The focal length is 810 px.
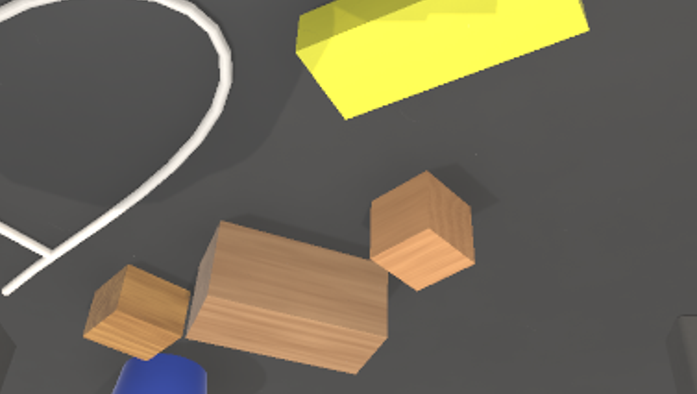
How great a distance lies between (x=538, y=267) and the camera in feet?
1.67

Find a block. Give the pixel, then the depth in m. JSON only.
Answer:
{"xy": [444, 19], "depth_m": 0.337}

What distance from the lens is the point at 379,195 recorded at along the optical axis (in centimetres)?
46.2

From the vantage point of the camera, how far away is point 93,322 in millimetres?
519

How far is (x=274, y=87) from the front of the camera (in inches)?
15.91

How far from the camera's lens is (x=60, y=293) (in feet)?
1.80

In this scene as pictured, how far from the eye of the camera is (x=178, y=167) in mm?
451

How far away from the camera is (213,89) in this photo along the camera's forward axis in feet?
1.33
